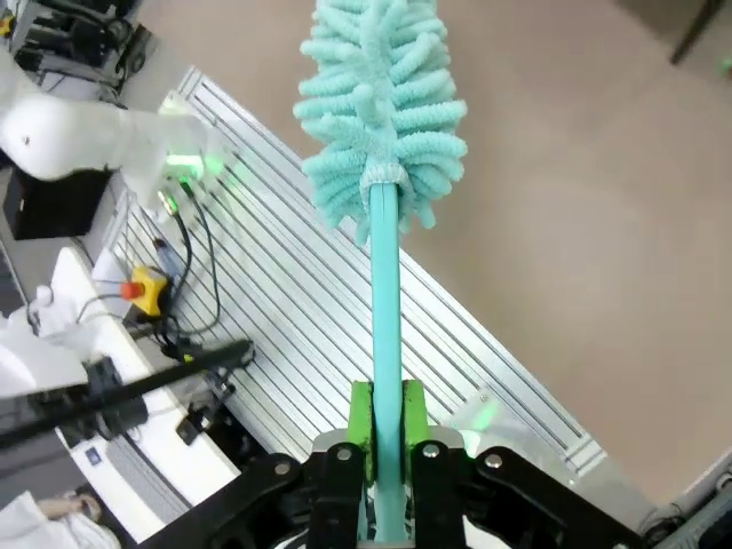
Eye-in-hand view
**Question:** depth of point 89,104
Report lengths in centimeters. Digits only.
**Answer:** 47.0

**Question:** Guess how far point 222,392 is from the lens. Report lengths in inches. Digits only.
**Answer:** 26.6

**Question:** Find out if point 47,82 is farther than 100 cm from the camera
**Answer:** Yep.

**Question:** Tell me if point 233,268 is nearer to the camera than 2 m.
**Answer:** Yep.

